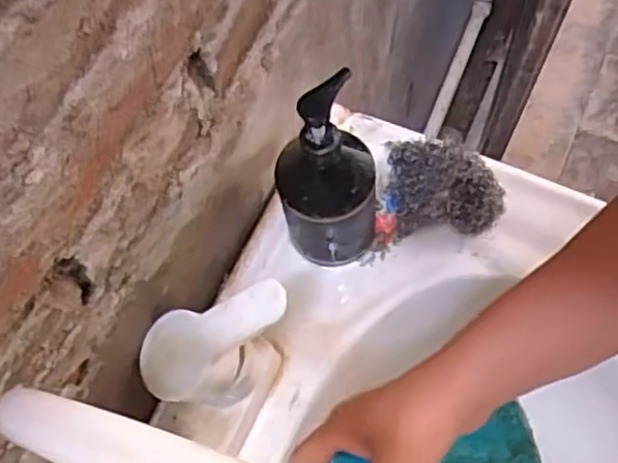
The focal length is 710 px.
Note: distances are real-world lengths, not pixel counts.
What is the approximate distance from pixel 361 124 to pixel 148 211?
0.284 meters

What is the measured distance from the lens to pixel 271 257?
0.581m

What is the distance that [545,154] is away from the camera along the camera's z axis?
1.410 m

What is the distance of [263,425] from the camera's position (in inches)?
20.93

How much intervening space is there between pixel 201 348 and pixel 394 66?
546 millimetres

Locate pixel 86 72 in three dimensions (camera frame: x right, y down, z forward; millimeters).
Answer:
(-92, -66, 302)

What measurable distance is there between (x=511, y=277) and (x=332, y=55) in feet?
0.807

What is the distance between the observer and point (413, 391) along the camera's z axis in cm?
38.2

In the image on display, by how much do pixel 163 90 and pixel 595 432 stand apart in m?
0.427

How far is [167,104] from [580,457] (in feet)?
1.401

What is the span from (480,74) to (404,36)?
680 millimetres

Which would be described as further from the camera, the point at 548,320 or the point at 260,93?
the point at 260,93

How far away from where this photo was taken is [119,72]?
321 millimetres

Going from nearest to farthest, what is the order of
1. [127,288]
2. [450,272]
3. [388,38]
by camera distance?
[127,288]
[450,272]
[388,38]

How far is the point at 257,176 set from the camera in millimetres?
555

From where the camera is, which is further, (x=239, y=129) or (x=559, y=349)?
(x=239, y=129)

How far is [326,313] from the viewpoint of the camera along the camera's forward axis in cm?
57.2

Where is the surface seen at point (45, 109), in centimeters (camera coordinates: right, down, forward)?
(-10.3, -4.8, 28.7)

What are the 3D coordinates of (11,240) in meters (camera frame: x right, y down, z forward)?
(-0.120, 0.004, 0.298)

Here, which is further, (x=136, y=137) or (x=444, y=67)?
(x=444, y=67)

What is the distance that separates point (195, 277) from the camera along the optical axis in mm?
518

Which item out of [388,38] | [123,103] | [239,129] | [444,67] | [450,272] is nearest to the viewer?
[123,103]

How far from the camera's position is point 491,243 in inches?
22.93
